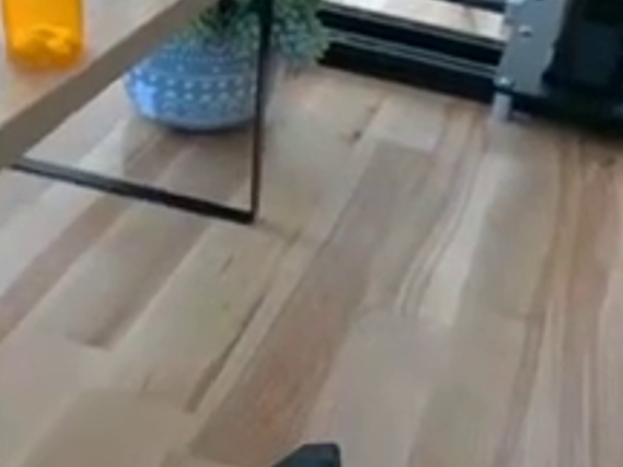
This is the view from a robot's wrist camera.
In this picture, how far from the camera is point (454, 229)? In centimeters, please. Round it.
Measured from the camera, point (454, 229) is 52cm away.

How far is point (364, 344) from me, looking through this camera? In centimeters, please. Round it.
Point (364, 344) is at a depth of 43cm.

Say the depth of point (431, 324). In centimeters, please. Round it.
In this image, the depth of point (431, 324) is roughly 44cm.

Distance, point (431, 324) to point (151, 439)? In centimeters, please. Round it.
A straight line from point (431, 324) to point (151, 439) would be 14cm long.

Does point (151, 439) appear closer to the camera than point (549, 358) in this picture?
Yes

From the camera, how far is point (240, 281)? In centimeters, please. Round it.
In camera coordinates, point (240, 281) has a depth of 46cm.

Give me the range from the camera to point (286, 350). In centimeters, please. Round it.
As far as I can tell, point (286, 350) is 42cm from the camera.

